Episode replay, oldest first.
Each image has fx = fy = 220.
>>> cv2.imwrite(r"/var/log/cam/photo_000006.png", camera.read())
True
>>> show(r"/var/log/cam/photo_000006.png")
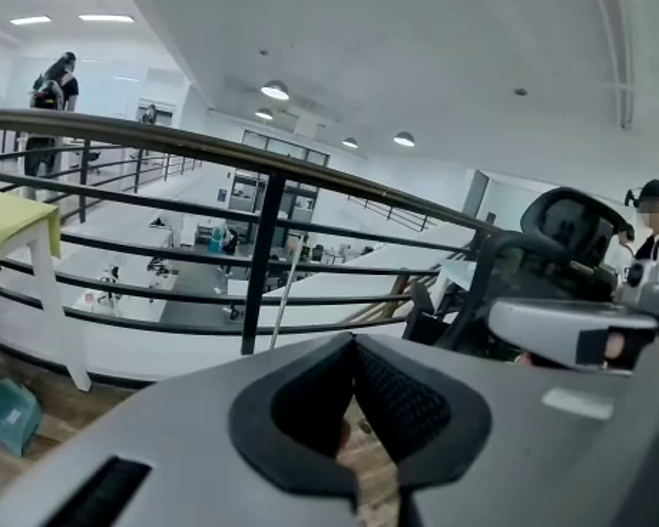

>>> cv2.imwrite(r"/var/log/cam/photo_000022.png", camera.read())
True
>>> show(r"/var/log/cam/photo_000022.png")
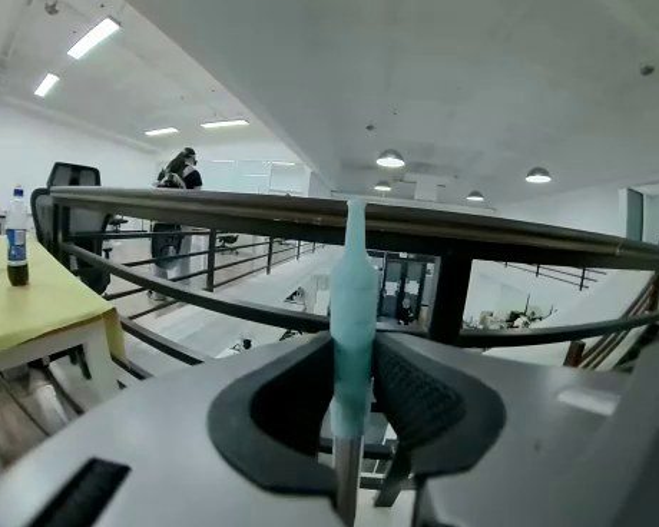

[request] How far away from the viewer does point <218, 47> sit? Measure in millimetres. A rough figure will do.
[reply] 1176 mm
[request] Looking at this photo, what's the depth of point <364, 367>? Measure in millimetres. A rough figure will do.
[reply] 101 mm
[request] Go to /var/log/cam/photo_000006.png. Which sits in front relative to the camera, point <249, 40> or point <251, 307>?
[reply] Point <251, 307>
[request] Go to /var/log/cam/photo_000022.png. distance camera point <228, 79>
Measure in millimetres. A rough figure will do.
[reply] 1484 mm
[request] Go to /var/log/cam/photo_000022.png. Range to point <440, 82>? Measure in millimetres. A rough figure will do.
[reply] 2349 mm
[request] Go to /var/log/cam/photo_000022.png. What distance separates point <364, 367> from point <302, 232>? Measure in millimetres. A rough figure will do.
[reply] 309 mm
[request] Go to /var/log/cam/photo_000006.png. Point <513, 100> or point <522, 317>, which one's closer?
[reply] Point <522, 317>
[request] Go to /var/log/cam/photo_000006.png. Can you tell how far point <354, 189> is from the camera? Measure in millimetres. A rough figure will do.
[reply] 821 mm
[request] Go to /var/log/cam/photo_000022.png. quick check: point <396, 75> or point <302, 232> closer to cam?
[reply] Point <302, 232>
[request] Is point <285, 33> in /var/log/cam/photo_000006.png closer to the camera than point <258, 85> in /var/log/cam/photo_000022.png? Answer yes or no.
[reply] No
